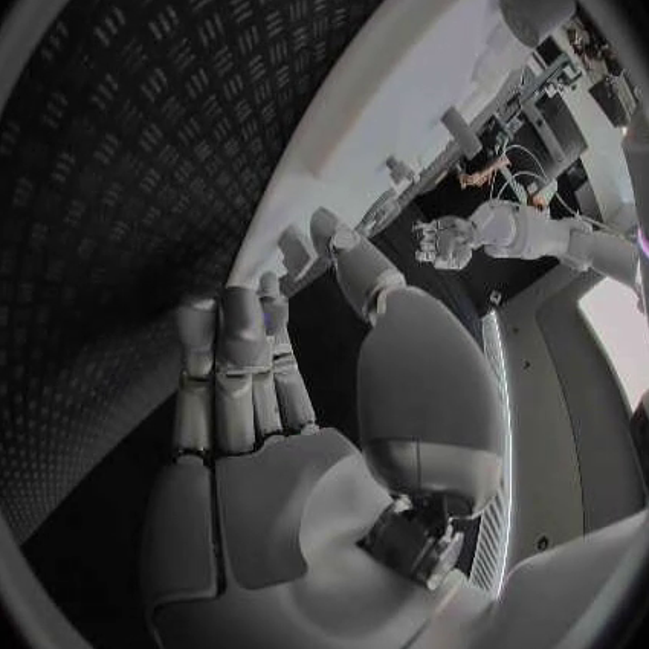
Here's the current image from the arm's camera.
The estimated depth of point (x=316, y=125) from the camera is 7 centimetres.
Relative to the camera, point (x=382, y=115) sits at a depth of 7 centimetres.
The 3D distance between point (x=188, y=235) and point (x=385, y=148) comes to 12 centimetres.
